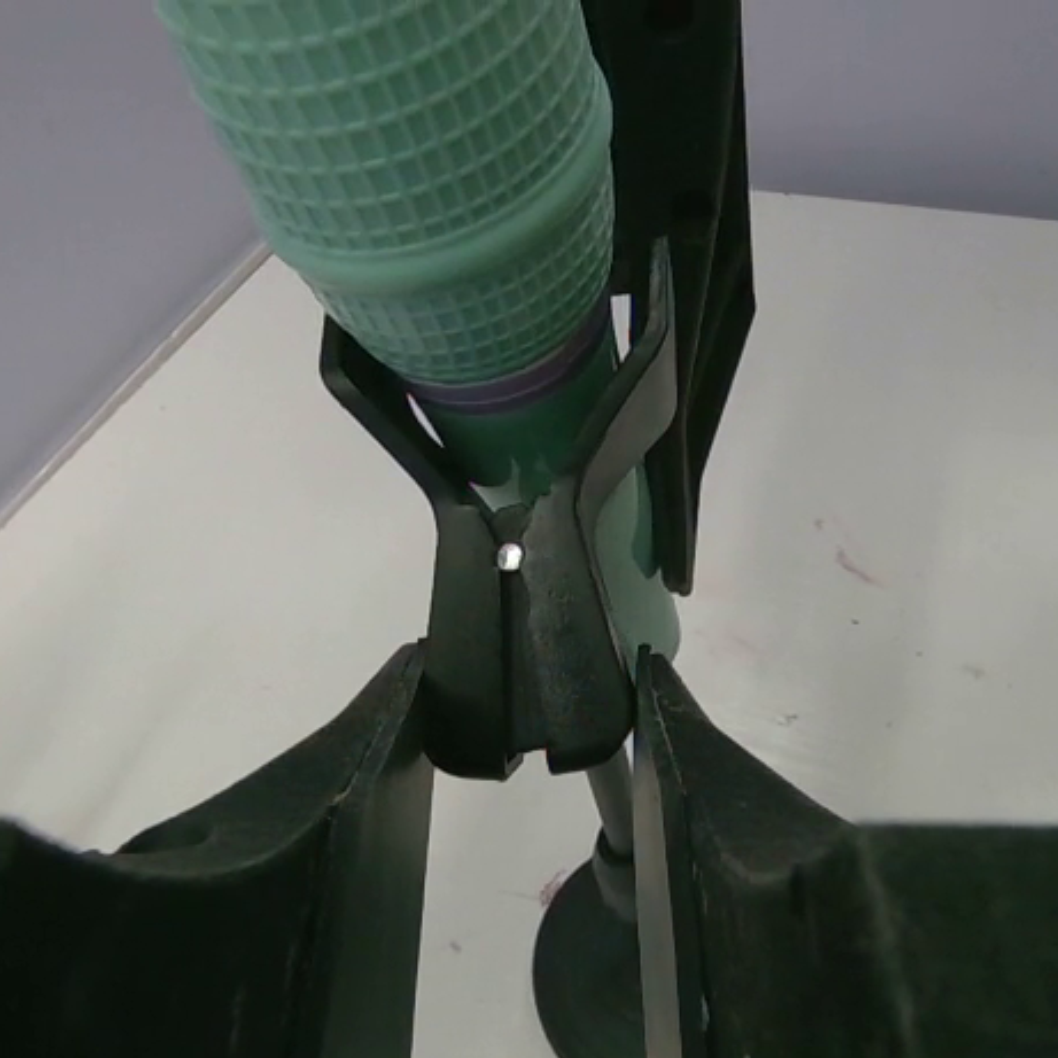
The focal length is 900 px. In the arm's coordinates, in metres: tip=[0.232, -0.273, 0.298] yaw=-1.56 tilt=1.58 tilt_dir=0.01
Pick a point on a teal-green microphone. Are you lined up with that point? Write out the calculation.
Teal-green microphone: pixel (416, 143)
Spot straight below the gripper: (539, 674)
Error right in the image ≈ 0.005 m, ignoring height (the point only appears left of the landing spot because of the viewpoint)
Error up in the image ≈ 0.004 m
Image right, in the arm's axes = (cos(yaw), sin(yaw)) = (cos(-1.56), sin(-1.56)) = (0.011, -1.000)
Image up, in the arm's axes = (-sin(yaw), cos(yaw)) = (1.000, 0.011)
Move = error right × image right + error up × image up = 0.005 × (0.011, -1.000) + 0.004 × (1.000, 0.011) = (0.004, -0.005) m
Goal = tip + move = (0.232, -0.273) + (0.004, -0.005) = (0.236, -0.278) m
Distance to move = √(0.004² + (-0.005)²) = 0.006 m
Lined up (within 0.02 m)? 0.006 < 0.02, so yes
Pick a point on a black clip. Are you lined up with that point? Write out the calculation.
Black clip: pixel (522, 652)
Spot straight below the gripper: (539, 674)
Error right in the image ≈ 0.003 m
Error up in the image ≈ -0.011 m, ignoring height (the point only appears above the landing spot because of the viewpoint)
Image right, in the arm's axes = (cos(yaw), sin(yaw)) = (cos(-1.56), sin(-1.56)) = (0.011, -1.000)
Image up, in the arm's axes = (-sin(yaw), cos(yaw)) = (1.000, 0.011)
Move = error right × image right + error up × image up = 0.003 × (0.011, -1.000) + (-0.011) × (1.000, 0.011) = (-0.011, -0.003) m
Goal = tip + move = (0.232, -0.273) + (-0.011, -0.003) = (0.221, -0.276) m
Distance to move = √((-0.011)² + (-0.003)²) = 0.011 m
Lined up (within 0.02 m)? 0.011 < 0.02, so yes
